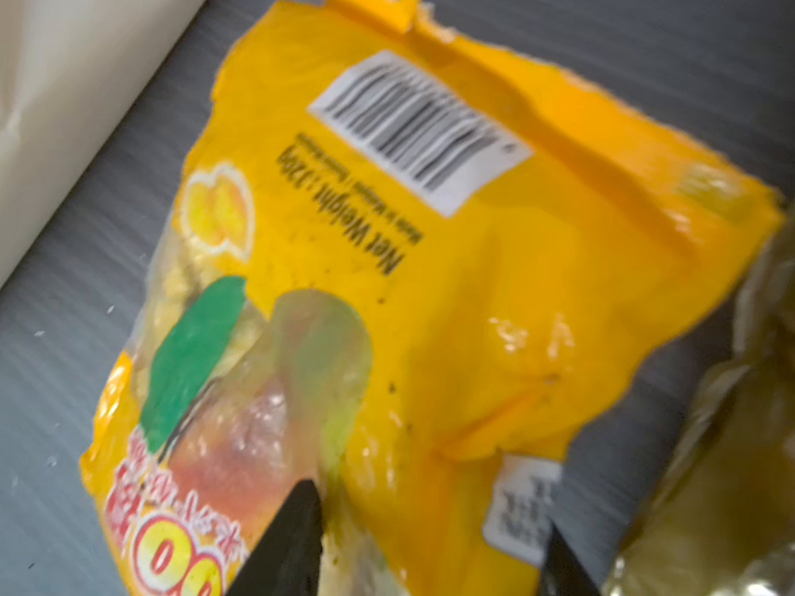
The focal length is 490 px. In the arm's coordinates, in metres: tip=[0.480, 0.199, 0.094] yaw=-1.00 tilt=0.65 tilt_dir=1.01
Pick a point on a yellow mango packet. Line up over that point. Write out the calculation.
Yellow mango packet: at (441, 242)
Spot straight below the gripper: (409, 511)
Offset right in the picture ≈ 0.010 m
Offset up in the picture ≈ 0.047 m
Picture right, in the arm's axes = (cos(yaw), sin(yaw)) = (cos(-1.00), sin(-1.00)) = (0.540, -0.841)
Picture up, in the arm's axes = (-sin(yaw), cos(yaw)) = (0.841, 0.540)
Move = offset right · picture right + offset up · picture up = 0.010 · (0.540, -0.841) + 0.047 · (0.841, 0.540) = (0.045, 0.017) m
New position = tip + move = (0.480, 0.199) + (0.045, 0.017) = (0.525, 0.216) m
Length of the move = √(0.045² + 0.017²) = 0.048 m
Lined up before the move (within 0.02 m)? 0.048 ≥ 0.02, so no
